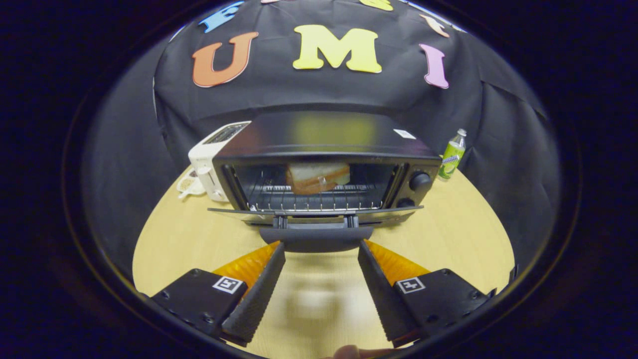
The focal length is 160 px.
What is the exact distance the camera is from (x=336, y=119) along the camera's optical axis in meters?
0.296

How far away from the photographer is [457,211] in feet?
1.043

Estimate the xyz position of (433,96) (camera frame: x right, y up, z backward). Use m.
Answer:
(0.556, 0.495, -0.543)

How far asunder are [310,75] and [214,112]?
1.467 ft

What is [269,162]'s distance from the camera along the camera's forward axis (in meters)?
0.175

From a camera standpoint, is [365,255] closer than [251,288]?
No

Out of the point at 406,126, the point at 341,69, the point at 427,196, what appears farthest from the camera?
the point at 406,126

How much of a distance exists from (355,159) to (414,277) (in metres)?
0.148

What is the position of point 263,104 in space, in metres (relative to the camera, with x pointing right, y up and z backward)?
(-0.241, 0.357, -0.539)

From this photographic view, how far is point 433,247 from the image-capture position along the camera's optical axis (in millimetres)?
242

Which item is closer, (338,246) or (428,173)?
(338,246)

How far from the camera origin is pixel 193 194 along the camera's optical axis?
32.7 centimetres

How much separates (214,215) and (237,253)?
0.409 ft

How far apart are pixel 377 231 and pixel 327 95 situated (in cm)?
57.4

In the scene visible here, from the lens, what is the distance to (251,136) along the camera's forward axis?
0.217 meters

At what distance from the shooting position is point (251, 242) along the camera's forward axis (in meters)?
0.248

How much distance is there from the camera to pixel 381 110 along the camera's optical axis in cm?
60.0
